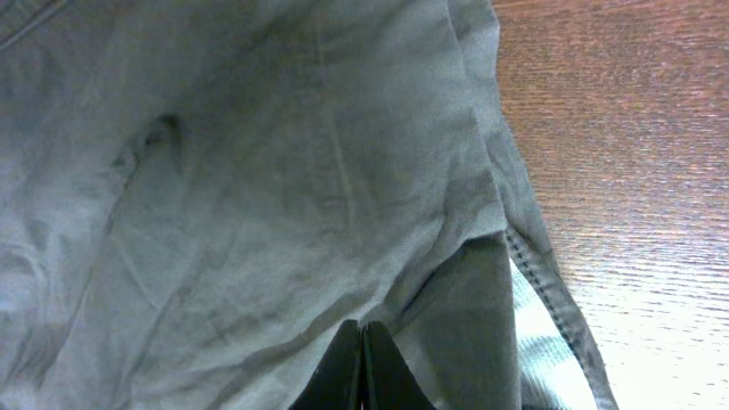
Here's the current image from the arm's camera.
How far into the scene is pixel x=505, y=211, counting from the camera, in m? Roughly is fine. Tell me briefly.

Depth: 0.14 m.

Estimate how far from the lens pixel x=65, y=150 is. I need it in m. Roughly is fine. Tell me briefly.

Estimated at 0.19 m.

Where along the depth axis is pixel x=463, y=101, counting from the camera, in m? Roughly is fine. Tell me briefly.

The depth is 0.14 m.

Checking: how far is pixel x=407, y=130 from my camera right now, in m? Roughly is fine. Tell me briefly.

I'd estimate 0.14 m.

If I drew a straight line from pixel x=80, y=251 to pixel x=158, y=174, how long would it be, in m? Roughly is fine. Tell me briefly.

roughly 0.06 m

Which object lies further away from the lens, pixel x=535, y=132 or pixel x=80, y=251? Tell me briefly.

Pixel x=80, y=251 is further away.

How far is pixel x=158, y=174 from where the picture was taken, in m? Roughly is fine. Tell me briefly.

Roughly 0.18 m from the viewpoint.

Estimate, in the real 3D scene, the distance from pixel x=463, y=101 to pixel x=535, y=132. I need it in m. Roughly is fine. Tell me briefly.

~0.03 m

